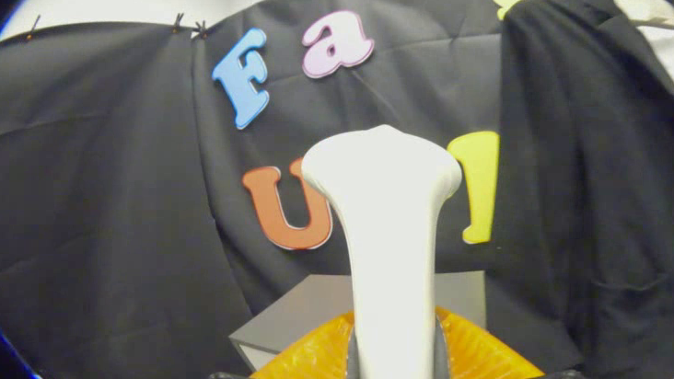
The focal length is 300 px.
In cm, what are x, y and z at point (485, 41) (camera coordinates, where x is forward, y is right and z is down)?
(58.4, 34.7, -43.2)

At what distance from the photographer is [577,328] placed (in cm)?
22.0

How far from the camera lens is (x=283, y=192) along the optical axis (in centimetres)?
83.9

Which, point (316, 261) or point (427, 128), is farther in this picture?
point (316, 261)

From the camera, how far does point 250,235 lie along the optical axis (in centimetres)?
90.3

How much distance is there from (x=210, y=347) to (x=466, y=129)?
41.71 inches

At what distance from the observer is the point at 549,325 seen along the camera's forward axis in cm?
23.0

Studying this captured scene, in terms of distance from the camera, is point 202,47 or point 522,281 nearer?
point 522,281

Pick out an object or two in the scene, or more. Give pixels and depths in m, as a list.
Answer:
- white garment steamer [386, 289]: 0.109 m
- black jacket [622, 206]: 0.174 m

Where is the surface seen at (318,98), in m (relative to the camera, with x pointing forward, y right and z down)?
(0.764, -0.059, -0.276)

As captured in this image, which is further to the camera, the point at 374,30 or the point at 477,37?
the point at 374,30

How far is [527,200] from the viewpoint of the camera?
268 mm

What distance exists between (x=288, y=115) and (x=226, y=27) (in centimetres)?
52.7

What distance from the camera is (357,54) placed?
2.315 feet

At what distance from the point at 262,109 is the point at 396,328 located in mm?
835

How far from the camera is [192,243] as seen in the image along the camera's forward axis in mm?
844

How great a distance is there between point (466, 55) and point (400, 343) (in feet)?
2.426

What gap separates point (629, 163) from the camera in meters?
0.168
